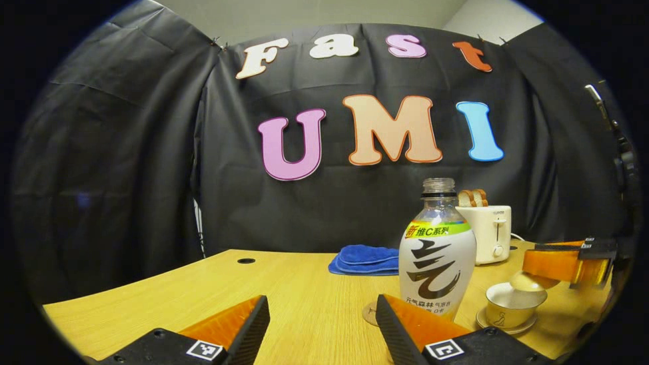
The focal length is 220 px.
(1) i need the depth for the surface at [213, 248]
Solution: 728 mm
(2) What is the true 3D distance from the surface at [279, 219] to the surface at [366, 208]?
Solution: 325 mm
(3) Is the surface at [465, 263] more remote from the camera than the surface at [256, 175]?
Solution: no
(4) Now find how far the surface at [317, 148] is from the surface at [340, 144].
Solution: 86 mm
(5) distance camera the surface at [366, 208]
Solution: 724 mm
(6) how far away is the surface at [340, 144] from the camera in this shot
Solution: 778 mm
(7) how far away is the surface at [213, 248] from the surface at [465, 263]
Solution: 852 mm
